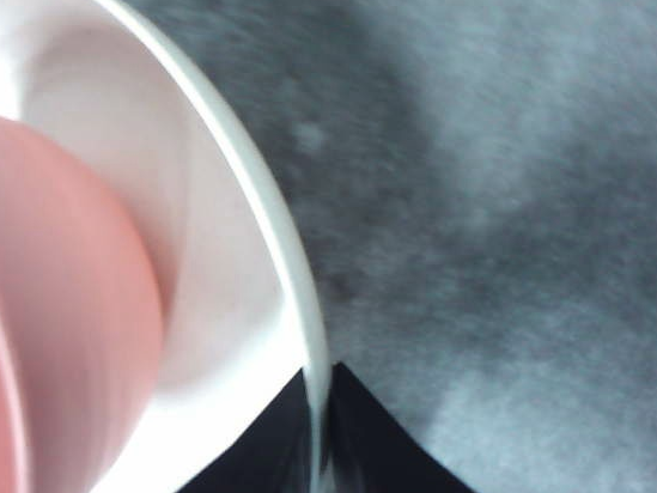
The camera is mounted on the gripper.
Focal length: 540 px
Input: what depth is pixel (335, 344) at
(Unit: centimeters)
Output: ~14.3 centimeters.
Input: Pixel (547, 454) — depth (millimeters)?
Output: ~120 millimeters.
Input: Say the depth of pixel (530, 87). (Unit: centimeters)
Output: ~11.0 centimeters.
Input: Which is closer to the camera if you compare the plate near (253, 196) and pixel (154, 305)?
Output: The plate near (253, 196).
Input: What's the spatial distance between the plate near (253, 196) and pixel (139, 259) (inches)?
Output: ~1.9 inches.
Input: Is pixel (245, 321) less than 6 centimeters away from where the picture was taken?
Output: No.
